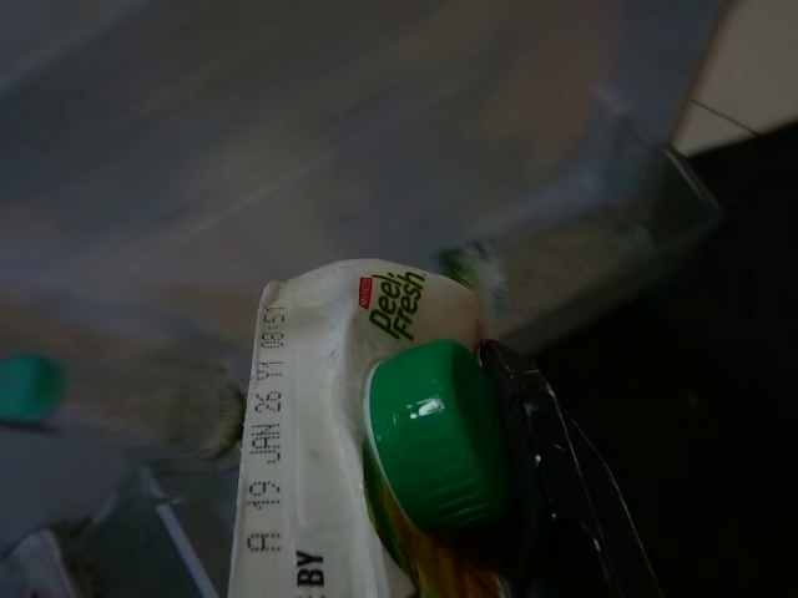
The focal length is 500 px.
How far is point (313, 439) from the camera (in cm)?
7.6
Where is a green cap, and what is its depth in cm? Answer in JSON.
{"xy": [437, 435], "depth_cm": 7.0}
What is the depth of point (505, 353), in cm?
9.3
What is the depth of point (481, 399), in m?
0.08
